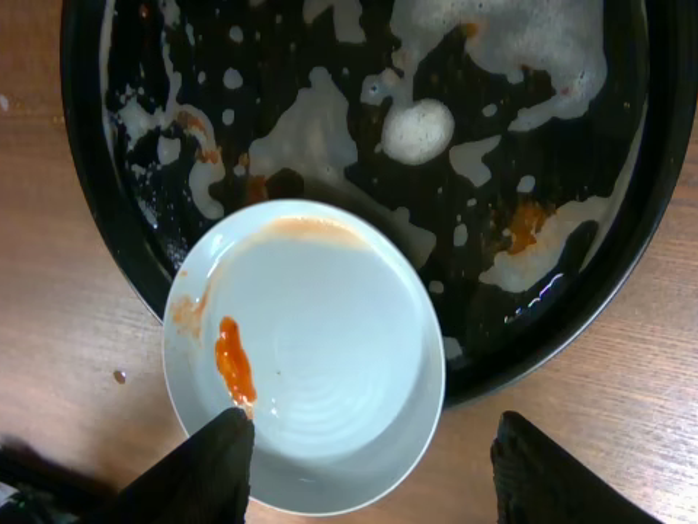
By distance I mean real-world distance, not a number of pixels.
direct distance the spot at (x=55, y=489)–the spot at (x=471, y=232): 465 mm
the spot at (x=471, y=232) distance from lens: 255 mm
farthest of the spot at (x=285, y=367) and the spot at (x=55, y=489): the spot at (x=55, y=489)
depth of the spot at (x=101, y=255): 376 mm
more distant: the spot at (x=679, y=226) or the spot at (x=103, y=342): the spot at (x=103, y=342)
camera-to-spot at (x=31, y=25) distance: 350 mm
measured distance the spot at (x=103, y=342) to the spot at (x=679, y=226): 413 mm
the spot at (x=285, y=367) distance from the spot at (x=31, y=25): 309 mm
